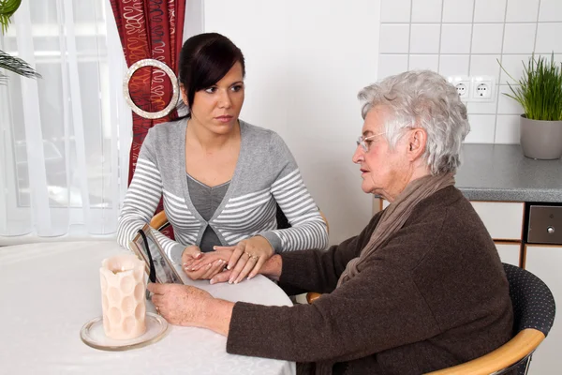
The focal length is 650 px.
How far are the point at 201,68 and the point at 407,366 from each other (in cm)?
105

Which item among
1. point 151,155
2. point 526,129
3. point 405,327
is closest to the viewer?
point 405,327

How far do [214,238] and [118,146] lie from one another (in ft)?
3.52

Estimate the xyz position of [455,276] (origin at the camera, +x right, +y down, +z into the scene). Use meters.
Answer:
(0.34, 0.17, 1.27)

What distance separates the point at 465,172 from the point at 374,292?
1.19 m

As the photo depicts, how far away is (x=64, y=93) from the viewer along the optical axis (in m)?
2.82

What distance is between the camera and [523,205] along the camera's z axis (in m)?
2.11

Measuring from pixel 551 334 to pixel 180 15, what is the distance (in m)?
1.84

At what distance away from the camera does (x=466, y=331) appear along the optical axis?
1.30m

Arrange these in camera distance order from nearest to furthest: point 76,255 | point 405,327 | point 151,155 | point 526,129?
point 405,327, point 76,255, point 151,155, point 526,129

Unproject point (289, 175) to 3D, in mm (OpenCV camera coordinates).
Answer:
(27, -36, 2012)

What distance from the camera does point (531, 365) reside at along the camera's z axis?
2.23m

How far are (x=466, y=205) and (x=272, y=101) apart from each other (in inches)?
59.9

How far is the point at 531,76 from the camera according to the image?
2549mm

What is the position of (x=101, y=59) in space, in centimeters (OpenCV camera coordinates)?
(-78, -55, 282)

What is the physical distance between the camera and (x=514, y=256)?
216 cm

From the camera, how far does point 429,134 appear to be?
4.68ft

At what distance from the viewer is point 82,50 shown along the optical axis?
9.15 feet

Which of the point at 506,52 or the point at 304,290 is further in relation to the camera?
the point at 506,52

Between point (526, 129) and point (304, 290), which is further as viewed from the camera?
point (526, 129)

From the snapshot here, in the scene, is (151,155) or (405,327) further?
(151,155)

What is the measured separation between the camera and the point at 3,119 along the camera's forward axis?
287cm

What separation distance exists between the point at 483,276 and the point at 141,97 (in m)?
1.83
